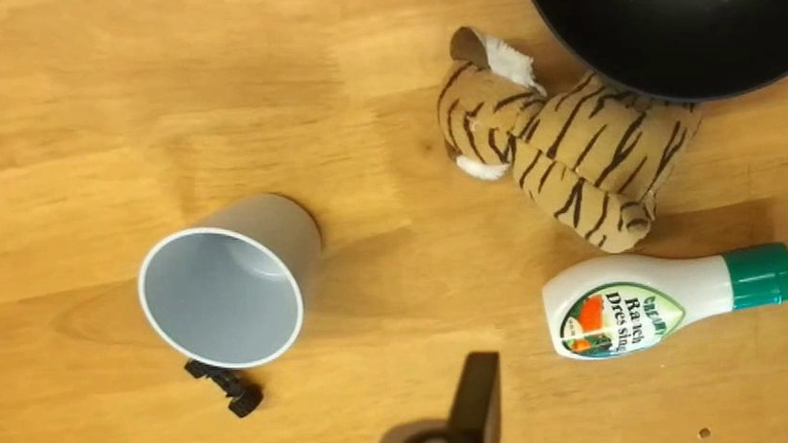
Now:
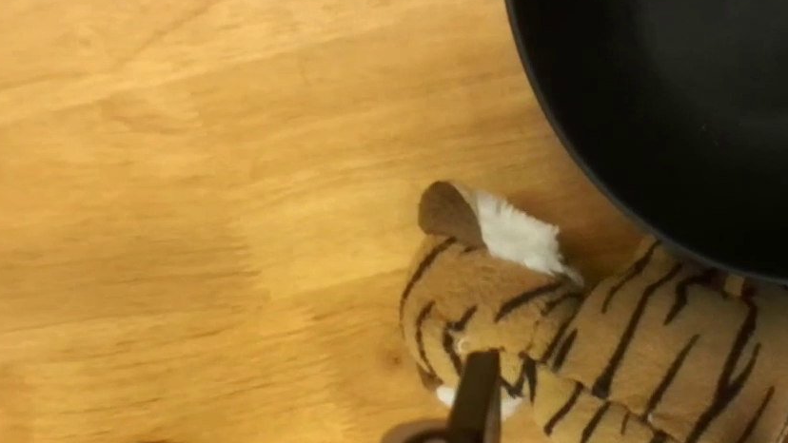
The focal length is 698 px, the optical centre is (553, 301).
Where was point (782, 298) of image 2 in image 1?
[662, 110]
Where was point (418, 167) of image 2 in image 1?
[448, 17]
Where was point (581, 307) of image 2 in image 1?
[543, 107]
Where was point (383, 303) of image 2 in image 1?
[422, 108]
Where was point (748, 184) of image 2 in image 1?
[654, 41]
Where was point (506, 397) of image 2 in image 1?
[499, 164]
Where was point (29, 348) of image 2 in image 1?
[195, 124]
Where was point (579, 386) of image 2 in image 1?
[539, 152]
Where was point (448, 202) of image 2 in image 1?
[469, 40]
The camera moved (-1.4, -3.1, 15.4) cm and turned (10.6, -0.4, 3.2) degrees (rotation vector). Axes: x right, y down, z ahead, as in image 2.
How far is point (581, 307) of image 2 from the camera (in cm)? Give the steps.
Match in image 1: (543, 107)
Lens distortion: small
Corrected for the turn = (543, 107) rotated by (-10.6, 0.4, -3.2) degrees = (541, 241)
Disparity in y = 241 - 307 = -66 px
Pixels from centre = 241 - 301 = -60 px
Depth = (focal length × move down - pixels from centre × move ahead) / disparity = (698 × (-3.1) - (-60) × 15.4) / (-66) = (-2163.8 - (-924)) / (-66) = -1239.8 / (-66) = 18.8 cm
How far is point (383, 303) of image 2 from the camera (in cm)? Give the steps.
Match in image 1: (422, 108)
Lens distortion: small
Corrected for the turn = (422, 108) rotated by (-10.6, 0.4, -3.2) degrees = (424, 249)
Disparity in y = 249 - 303 = -54 px
Pixels from centre = 249 - 301 = -52 px
Depth = (focal length × move down - pixels from centre × move ahead) / disparity = (698 × (-3.1) - (-52) × 15.4) / (-54) = (-2163.8 - (-800.8)) / (-54) = -1363 / (-54) = 25.2 cm
